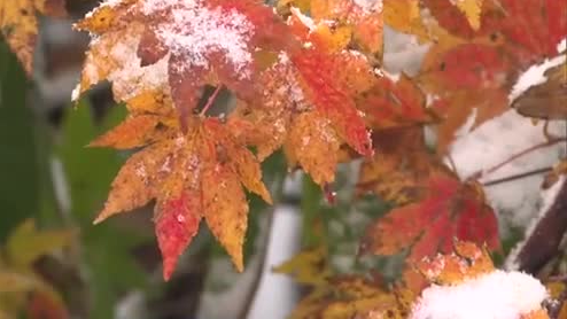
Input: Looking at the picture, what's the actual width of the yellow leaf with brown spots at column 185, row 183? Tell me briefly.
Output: In reality, the yellow leaf with brown spots at column 185, row 183 is 5.7 centimetres wide.
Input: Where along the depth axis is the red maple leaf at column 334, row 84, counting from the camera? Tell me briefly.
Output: The red maple leaf at column 334, row 84 sits 61.7 centimetres from the camera.
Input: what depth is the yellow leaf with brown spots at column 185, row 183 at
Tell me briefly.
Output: The yellow leaf with brown spots at column 185, row 183 sits 62.9 centimetres from the camera.
